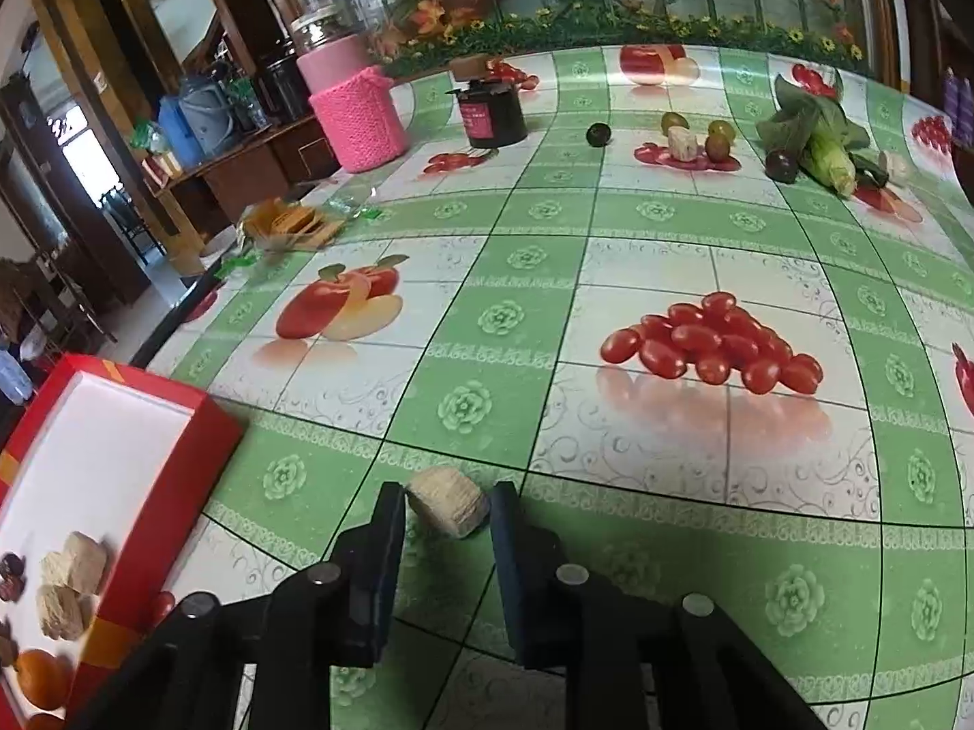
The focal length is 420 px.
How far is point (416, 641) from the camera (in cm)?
10.8
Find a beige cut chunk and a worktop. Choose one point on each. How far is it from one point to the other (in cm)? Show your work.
Beige cut chunk: at (450, 502), depth: about 11.8 cm
Worktop: at (586, 269), depth: about 18.9 cm
Offset across the image: about 11.3 cm
Depth offset = 18.9 - 11.8 = 7.1 cm
Straight-line distance = sqrt(offset across the image^2 + depth offset^2) = sqrt(11.3^2 + 7.1^2) = 13.3 cm
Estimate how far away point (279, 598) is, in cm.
7.0
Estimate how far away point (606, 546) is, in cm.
11.1
